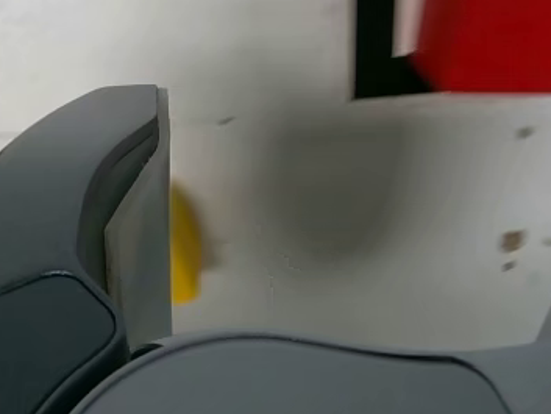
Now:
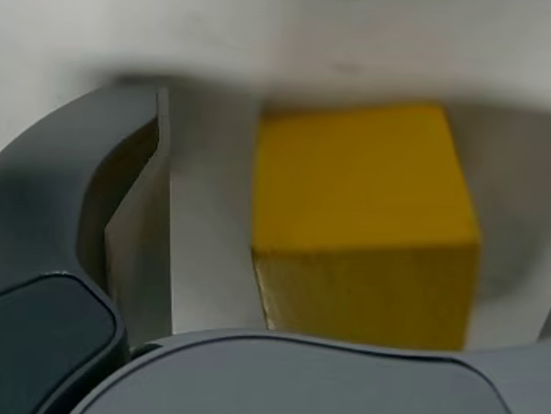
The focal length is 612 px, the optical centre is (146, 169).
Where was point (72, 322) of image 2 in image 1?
on the gripper
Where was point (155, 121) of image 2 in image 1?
on the gripper
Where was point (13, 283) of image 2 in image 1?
on the gripper
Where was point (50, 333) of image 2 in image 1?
on the gripper
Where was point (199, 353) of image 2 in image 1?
on the gripper
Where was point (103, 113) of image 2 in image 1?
on the gripper
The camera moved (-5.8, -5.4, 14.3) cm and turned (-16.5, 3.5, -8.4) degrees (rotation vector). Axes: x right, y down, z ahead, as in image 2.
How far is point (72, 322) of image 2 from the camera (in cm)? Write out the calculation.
Match in image 1: it moves with the camera, so can't triangulate
Depth by eye ≈ 7.0 cm
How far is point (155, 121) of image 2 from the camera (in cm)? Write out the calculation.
Match in image 1: it moves with the camera, so can't triangulate
Depth by eye ≈ 10.7 cm
